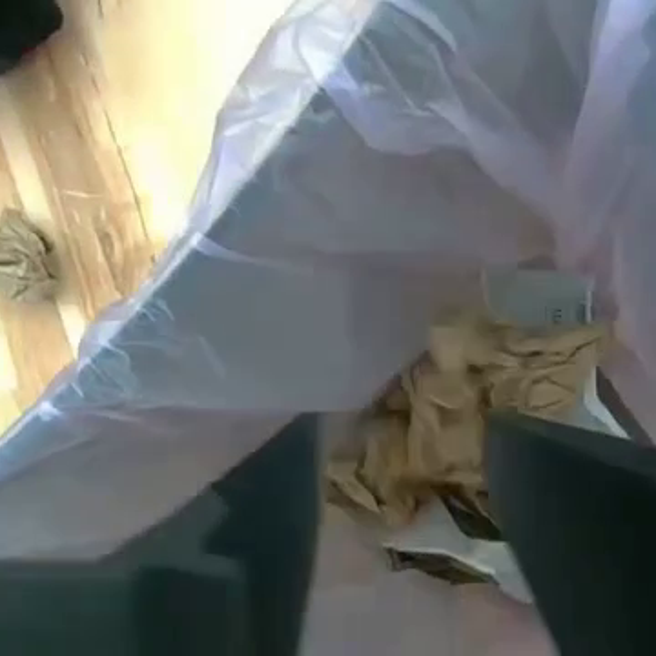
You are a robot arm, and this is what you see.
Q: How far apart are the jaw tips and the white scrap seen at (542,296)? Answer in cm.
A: Around 10.9 cm
